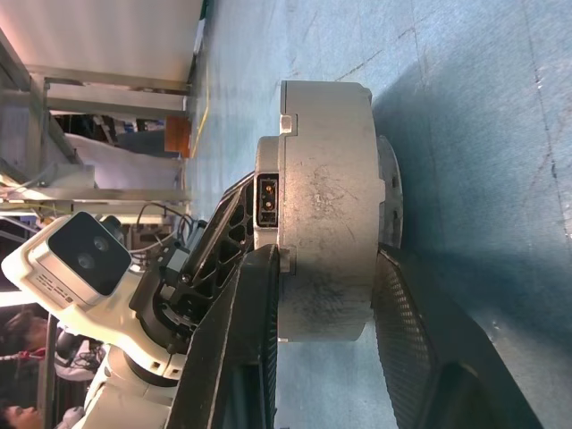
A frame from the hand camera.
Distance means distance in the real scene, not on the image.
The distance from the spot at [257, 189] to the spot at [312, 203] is 2 centimetres.
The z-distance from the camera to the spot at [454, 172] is 11 centimetres.
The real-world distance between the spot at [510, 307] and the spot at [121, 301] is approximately 17 centimetres.
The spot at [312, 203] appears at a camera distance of 9 centimetres.
